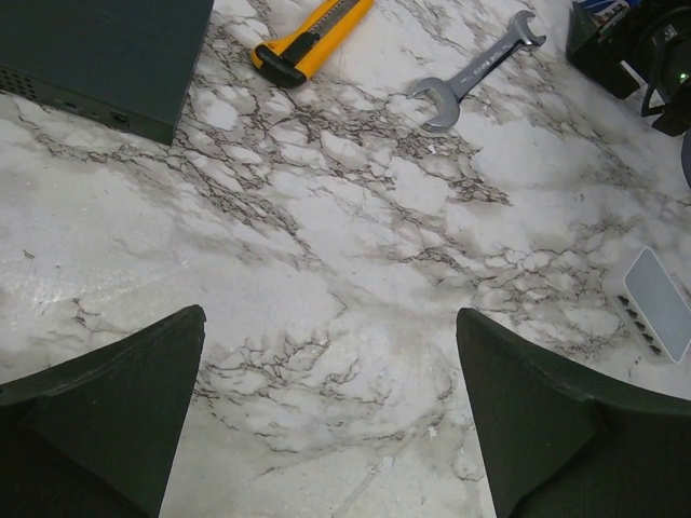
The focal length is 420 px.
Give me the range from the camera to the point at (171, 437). 4.8 in
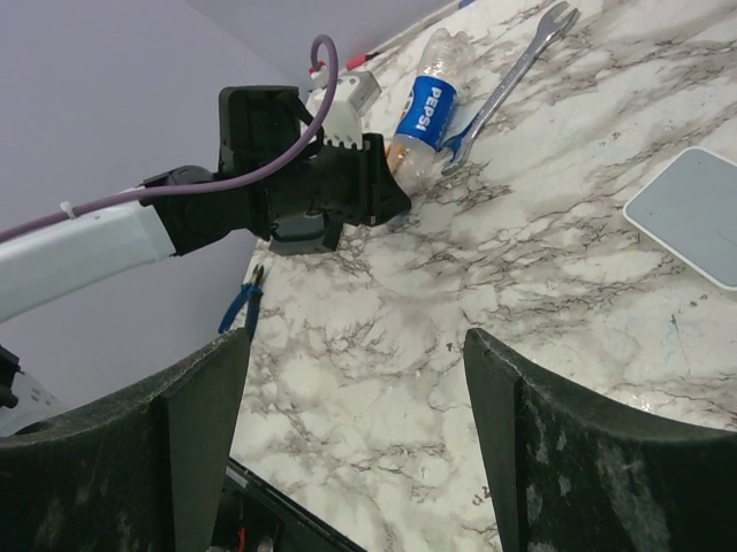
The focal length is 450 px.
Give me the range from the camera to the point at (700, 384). 11.4 in
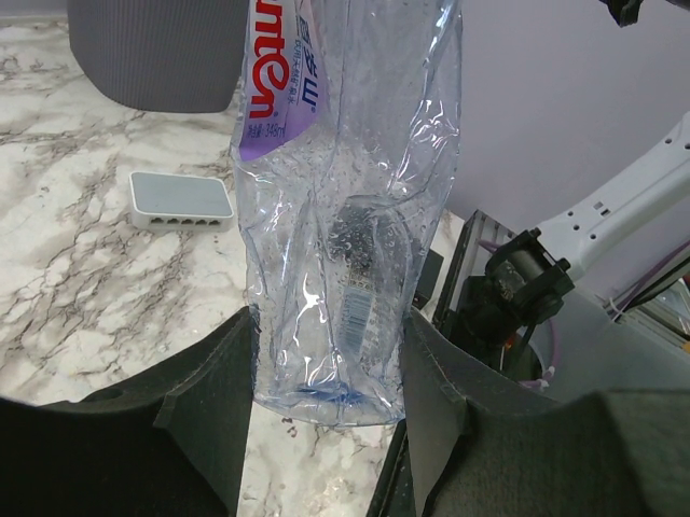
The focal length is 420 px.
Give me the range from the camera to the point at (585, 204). 17.3 in
